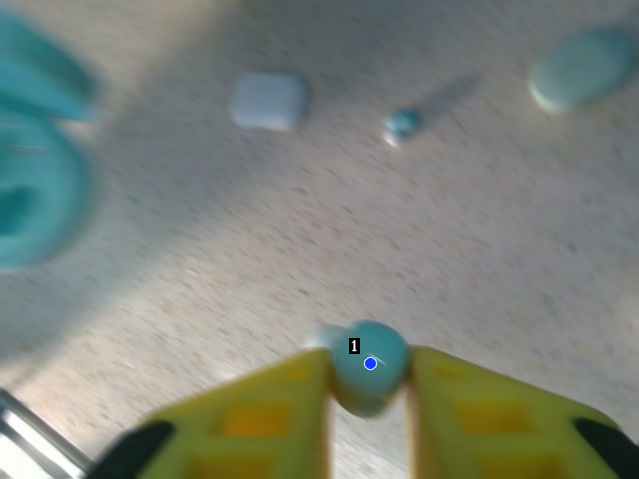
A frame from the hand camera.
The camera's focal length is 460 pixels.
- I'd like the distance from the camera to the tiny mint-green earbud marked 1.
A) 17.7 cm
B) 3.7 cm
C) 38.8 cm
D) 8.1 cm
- D
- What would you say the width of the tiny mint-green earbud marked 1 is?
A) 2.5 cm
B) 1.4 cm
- B
